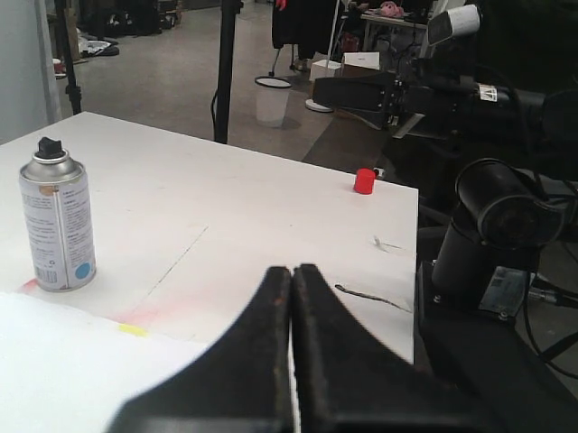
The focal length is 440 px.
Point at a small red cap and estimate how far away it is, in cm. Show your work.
Position in the image: (366, 176)
Endpoints: (362, 193), (367, 169)
Size in pixels = √((367 - 362)² + (193 - 169)²) = 25 px
Physical size ≈ 4.4 cm
Depth = focal length · physical size / size in pixels = 440 · 4.4 / 25 = 77.4 cm
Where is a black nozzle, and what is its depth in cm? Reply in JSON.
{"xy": [49, 148], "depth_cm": 41.7}
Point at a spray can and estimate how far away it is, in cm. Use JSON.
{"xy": [52, 179], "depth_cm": 41.6}
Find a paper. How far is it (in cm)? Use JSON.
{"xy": [70, 364], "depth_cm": 40.7}
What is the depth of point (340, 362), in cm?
7.0
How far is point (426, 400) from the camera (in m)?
0.058
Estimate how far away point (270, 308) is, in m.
0.091
